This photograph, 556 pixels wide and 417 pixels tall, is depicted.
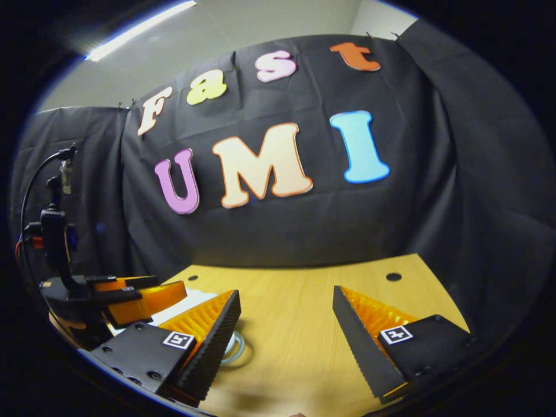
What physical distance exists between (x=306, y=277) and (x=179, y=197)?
69.1 centimetres

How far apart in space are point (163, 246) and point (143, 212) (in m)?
0.245

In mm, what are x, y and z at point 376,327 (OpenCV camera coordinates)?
(56, 78, 74)

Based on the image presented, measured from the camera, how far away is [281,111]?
26.33 inches

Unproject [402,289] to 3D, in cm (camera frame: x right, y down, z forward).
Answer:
(38.9, 28.7, 42.9)

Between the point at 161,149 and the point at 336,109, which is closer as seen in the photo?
the point at 336,109

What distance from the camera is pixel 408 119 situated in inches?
21.50

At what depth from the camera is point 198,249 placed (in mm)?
827

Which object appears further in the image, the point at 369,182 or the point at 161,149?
the point at 161,149

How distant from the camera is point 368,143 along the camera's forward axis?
2.019ft

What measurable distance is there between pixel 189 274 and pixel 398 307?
2.849 feet

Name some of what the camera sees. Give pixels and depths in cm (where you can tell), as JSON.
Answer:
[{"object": "suitcase", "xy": [186, 304]}, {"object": "table", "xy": [291, 330], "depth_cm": 38.8}]

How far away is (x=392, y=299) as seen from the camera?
1.333 feet

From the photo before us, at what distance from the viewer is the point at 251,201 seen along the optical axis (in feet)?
2.418

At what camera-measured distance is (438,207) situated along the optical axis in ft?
1.967

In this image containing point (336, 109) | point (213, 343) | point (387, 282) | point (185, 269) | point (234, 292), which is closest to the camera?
point (213, 343)

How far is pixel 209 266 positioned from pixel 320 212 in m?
0.614

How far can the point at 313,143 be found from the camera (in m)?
0.667
